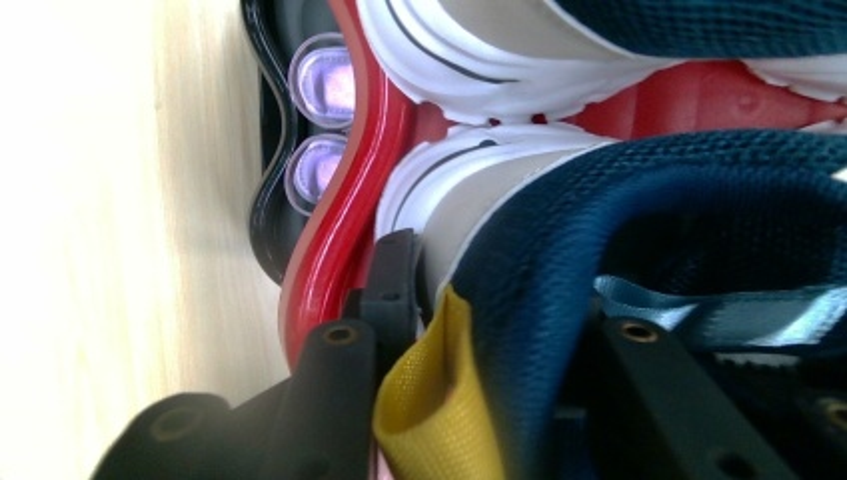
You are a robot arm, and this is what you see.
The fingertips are 36.0 centimetres off the table.
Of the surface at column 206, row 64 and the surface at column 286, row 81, the surface at column 286, row 81 is higher.
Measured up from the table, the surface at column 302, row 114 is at 11.7 centimetres.
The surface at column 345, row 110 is 13.3 centimetres above the table.
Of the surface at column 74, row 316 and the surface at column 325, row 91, the surface at column 74, row 316 is lower.
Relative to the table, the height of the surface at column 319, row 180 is 13.0 centimetres.
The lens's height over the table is 45.7 centimetres.
